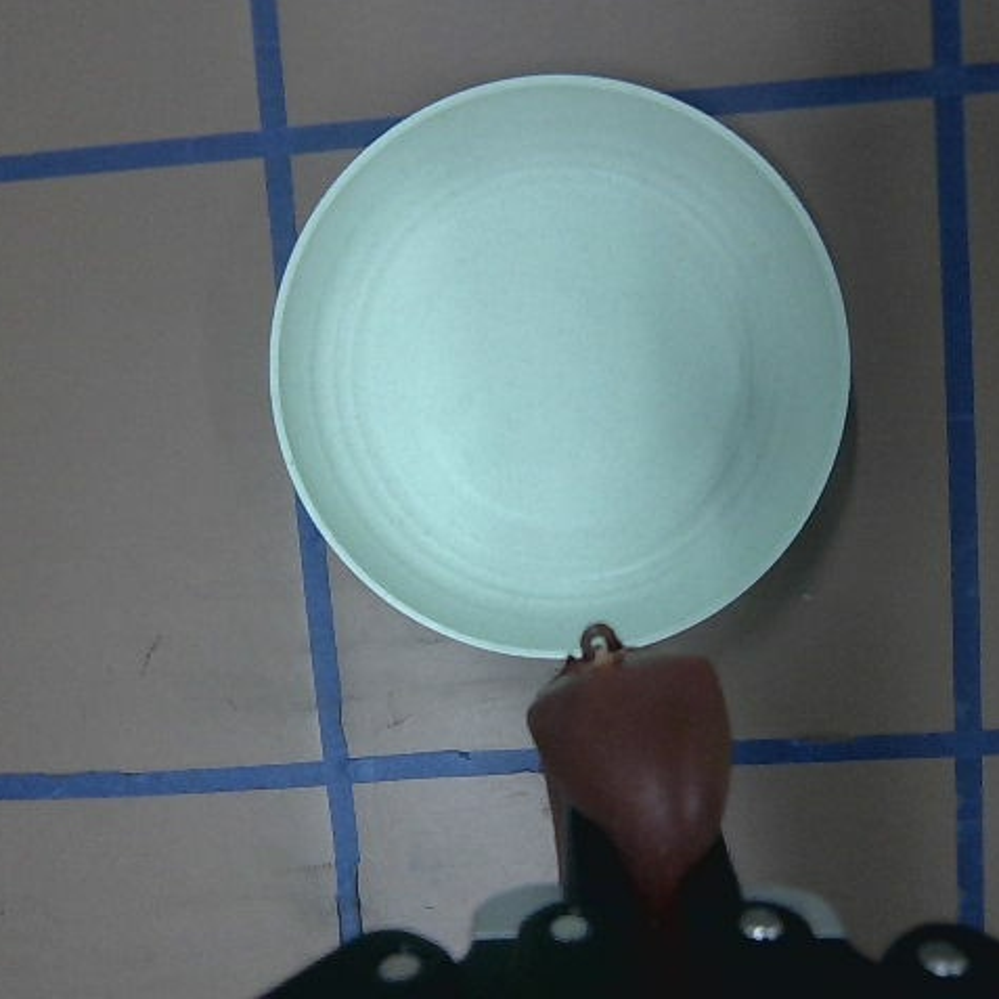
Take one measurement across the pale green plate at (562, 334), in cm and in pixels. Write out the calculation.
Actual size ≈ 19.7 cm
Edge pixels: (275, 405), (845, 323)
Size in pixels = √((845 − 275)² + (405 − 323)²) = 576 px
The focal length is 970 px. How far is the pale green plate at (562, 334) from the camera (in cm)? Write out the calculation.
Depth = focal length × actual size / size in pixels = 970 × 19.7 / 576 = 33.2 cm
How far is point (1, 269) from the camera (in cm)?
36.5
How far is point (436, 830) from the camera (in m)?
0.379
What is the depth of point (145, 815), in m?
0.386
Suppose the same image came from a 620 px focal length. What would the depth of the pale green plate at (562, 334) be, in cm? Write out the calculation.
Depth = focal length × actual size / size in pixels = 620 × 19.7 / 576 = 21.2 cm
